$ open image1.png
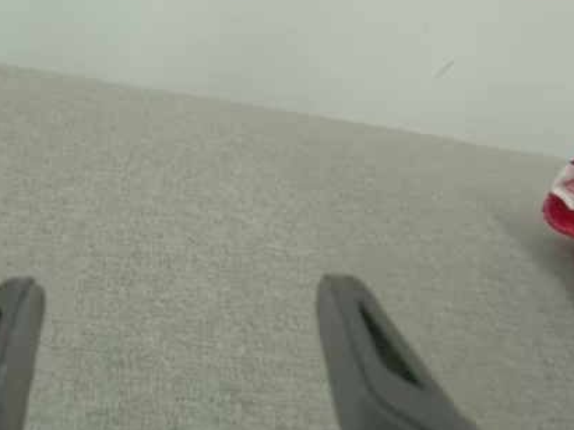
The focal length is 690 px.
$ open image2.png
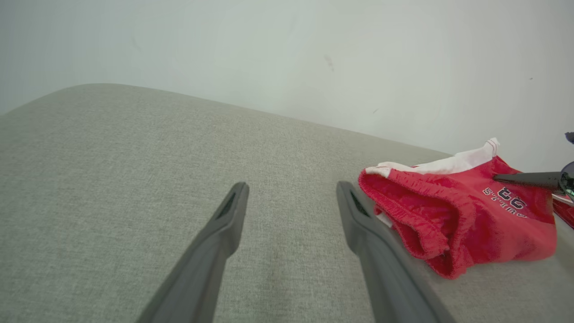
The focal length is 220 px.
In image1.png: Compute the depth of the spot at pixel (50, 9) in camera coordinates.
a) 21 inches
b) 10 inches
a
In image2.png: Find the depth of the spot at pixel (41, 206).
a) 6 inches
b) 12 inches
a
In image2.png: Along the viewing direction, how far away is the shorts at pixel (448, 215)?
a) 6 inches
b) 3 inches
a
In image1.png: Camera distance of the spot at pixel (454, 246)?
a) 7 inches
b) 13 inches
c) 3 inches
b
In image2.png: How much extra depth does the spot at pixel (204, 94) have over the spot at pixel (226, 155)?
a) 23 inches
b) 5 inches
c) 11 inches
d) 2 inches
c
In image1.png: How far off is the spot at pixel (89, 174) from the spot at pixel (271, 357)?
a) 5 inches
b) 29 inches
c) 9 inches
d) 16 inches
a
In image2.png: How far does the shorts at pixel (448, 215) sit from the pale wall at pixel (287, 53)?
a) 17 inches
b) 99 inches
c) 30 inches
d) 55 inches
a
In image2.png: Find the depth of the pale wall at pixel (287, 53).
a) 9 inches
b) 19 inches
b
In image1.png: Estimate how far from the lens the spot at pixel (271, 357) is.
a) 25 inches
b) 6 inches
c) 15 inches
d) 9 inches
d
